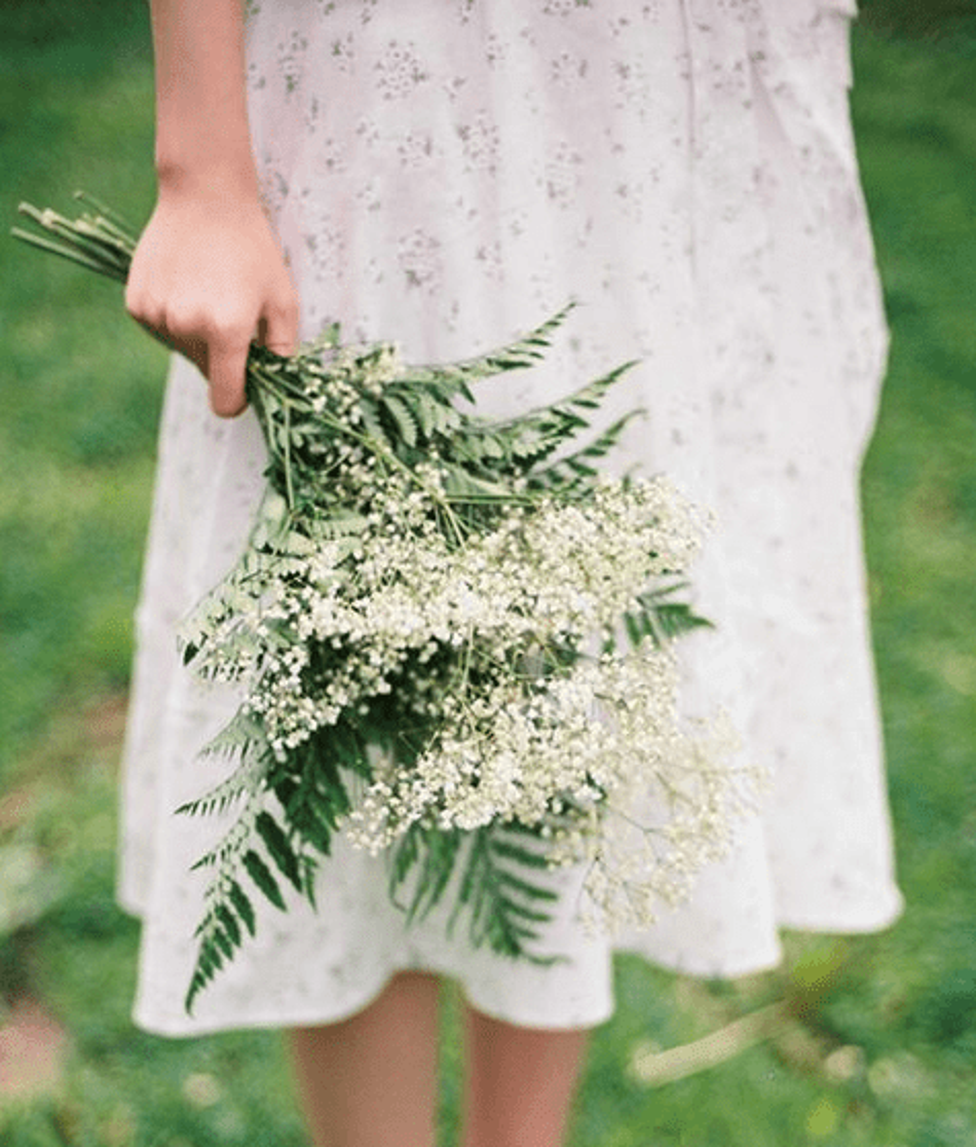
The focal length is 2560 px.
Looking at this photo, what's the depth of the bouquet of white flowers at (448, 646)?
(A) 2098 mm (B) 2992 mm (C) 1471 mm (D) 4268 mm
C
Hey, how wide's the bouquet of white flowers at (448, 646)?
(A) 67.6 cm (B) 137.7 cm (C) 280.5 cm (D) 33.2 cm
D
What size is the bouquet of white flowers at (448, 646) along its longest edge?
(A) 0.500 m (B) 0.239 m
A
